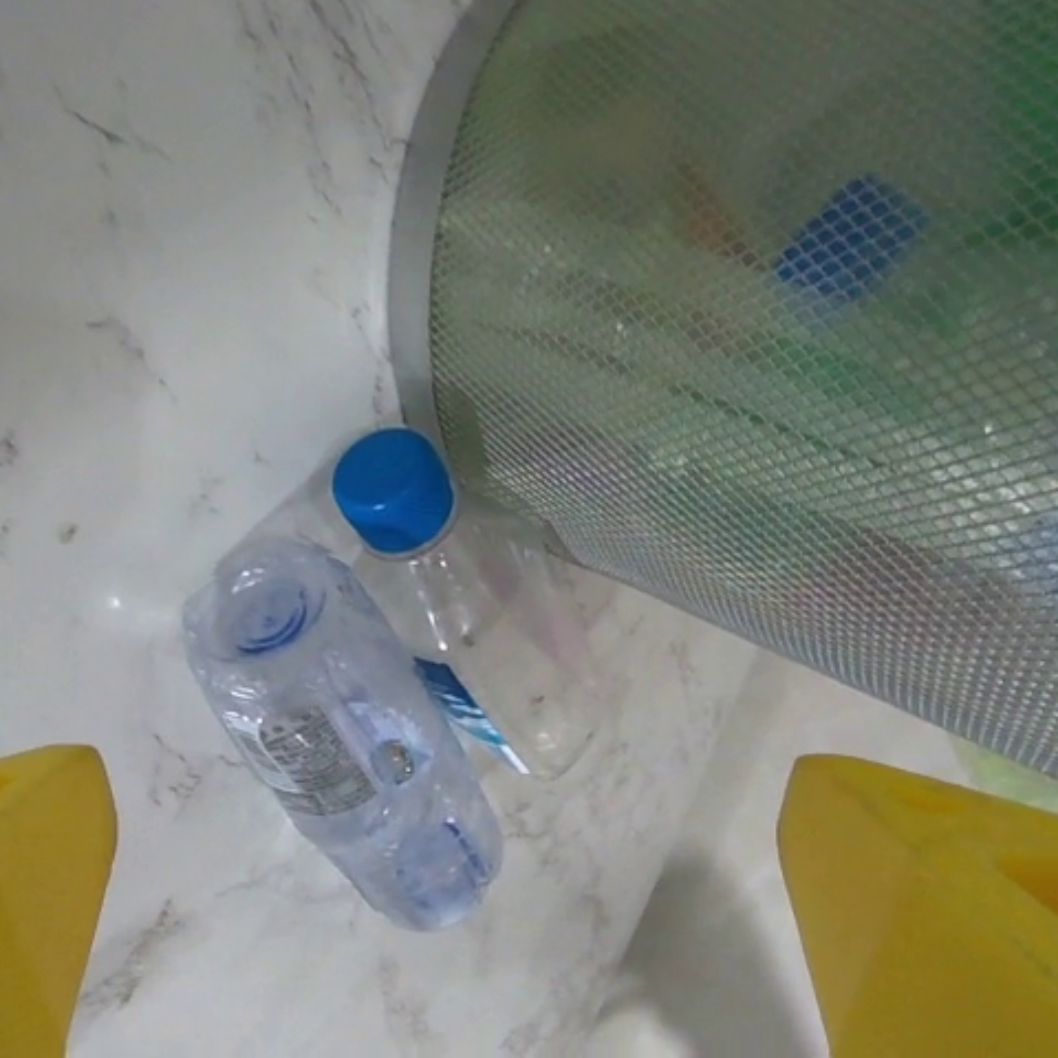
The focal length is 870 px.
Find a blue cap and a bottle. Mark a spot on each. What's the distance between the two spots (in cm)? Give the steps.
Blue cap: pixel (393, 494), depth ≈ 22.7 cm
Bottle: pixel (311, 684), depth ≈ 20.3 cm
Difference across the image ≈ 4.9 cm
Depth difference = 22.7 − 20.3 = 2.4 cm
Total distance = √(difference across the image² + depth difference²) = √(4.9² + 2.4²) = 5.5 cm
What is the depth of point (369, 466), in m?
0.231
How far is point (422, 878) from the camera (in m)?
0.284
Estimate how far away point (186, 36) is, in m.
0.185
